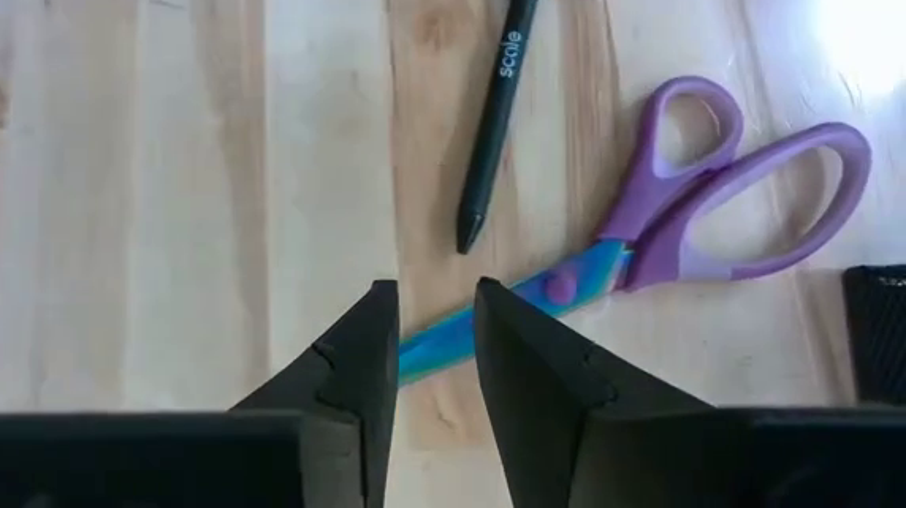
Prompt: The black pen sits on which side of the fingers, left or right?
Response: That's right.

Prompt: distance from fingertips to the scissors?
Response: The scissors are 9cm away.

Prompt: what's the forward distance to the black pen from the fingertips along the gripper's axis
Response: 8cm or so.

